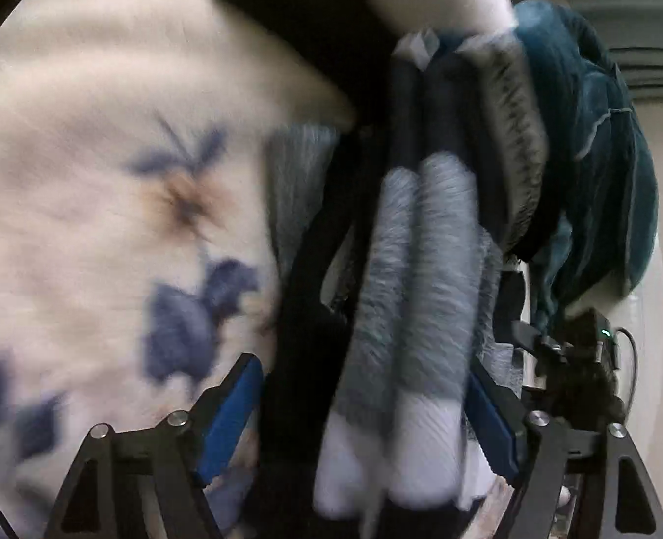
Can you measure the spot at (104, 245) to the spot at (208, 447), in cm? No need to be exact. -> 8 centimeters
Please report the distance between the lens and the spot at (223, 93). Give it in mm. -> 120 millimeters
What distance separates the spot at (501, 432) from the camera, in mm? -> 64 millimeters
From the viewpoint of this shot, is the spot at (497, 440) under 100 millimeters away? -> yes
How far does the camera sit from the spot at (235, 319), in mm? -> 126 millimeters
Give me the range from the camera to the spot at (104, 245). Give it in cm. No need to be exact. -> 9 centimeters
